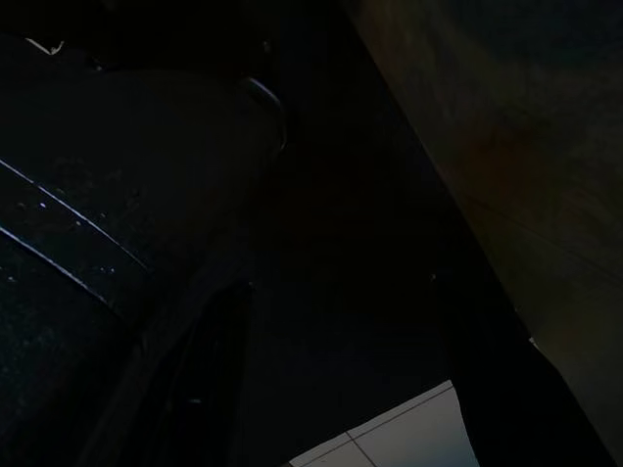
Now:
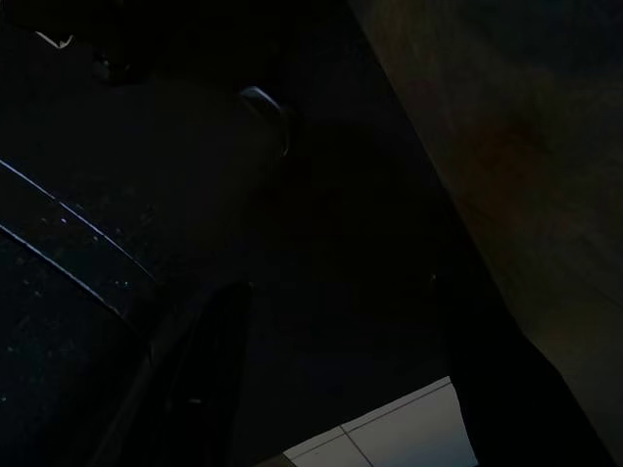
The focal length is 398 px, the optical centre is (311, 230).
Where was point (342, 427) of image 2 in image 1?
[348, 433]
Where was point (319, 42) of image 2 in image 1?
[311, 42]
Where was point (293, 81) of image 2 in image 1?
[286, 82]
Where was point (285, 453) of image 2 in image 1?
[291, 462]
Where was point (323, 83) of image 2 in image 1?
[317, 83]
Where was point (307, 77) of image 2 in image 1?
[300, 78]
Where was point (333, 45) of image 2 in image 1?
[325, 44]
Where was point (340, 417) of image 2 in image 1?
[346, 423]
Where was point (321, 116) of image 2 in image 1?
[316, 116]
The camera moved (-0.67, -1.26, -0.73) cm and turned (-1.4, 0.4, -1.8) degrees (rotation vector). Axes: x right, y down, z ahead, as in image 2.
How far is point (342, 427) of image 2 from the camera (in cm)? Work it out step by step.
Same point in image 1: (348, 433)
Lens distortion: small
Without the rotation = (348, 433) rotated by (1.4, -0.4, 1.8) degrees = (339, 422)
Shift in y = 422 - 427 = -5 px, too small to triangulate
Estimated depth: about 79.1 cm
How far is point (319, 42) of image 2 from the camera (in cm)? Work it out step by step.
Same point in image 1: (311, 42)
Lens distortion: small
Without the rotation = (311, 42) rotated by (1.4, -0.4, 1.8) degrees = (314, 30)
Shift in y = 30 - 42 = -12 px
Pixels from centre = 30 - 230 = -200 px
Depth = (focal length * move down - pixels from centre * move ahead) / shift = (398 * (-1.26) - (-200) * (-0.73)) / (-12) = (-501.48 - 146) / (-12) = -647.48 / (-12) = 54.0 cm
